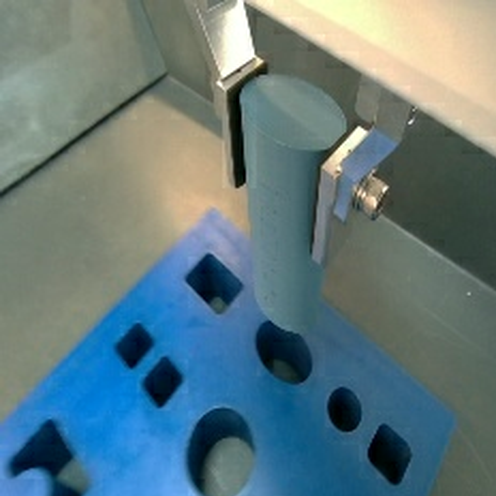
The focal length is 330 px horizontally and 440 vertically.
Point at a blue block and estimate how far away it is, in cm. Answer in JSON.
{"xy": [349, 447], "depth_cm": 21.0}
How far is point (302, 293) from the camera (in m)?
0.161
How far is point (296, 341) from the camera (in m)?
0.255
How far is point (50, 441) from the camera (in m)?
0.231
